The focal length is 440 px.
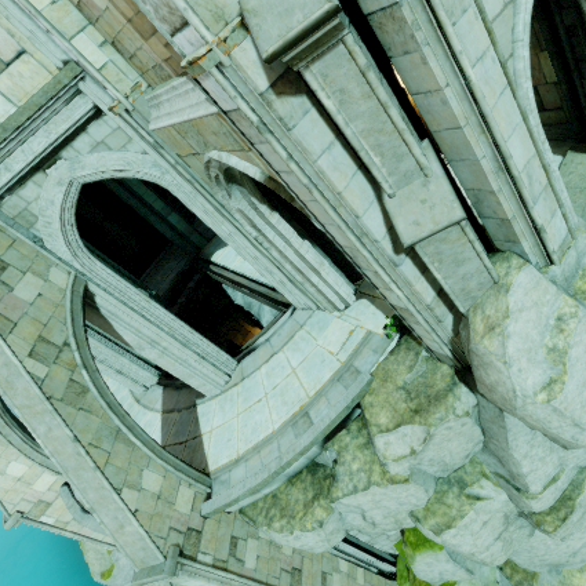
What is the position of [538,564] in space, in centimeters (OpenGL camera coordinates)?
(600, -654, -1062)

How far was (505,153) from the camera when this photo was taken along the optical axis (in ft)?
15.0

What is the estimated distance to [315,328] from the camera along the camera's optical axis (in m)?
10.9

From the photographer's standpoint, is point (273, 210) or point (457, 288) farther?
point (273, 210)

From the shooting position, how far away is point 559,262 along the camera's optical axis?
5631 millimetres

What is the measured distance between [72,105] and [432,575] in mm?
13123

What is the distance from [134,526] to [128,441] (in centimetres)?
142

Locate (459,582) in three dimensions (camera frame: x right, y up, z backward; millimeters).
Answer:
(4331, -7334, -11466)

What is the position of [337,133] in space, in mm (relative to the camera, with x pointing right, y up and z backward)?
(537, 1897, -5027)

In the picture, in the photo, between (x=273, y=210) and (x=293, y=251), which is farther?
(x=293, y=251)

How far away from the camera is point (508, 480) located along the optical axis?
8.06 m

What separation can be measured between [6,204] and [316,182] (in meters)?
6.58

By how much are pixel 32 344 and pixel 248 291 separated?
23.4ft

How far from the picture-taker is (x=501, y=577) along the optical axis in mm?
11962

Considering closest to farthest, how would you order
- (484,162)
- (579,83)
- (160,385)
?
(484,162)
(579,83)
(160,385)

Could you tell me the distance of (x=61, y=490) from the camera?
13.8 meters

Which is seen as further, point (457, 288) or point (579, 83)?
point (579, 83)

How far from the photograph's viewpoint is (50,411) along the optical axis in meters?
8.13

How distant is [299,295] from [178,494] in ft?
15.9

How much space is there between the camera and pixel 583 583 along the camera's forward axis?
1044cm

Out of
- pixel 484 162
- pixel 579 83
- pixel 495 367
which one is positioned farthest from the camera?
pixel 579 83

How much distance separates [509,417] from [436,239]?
3626 mm

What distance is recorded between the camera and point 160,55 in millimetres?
6500
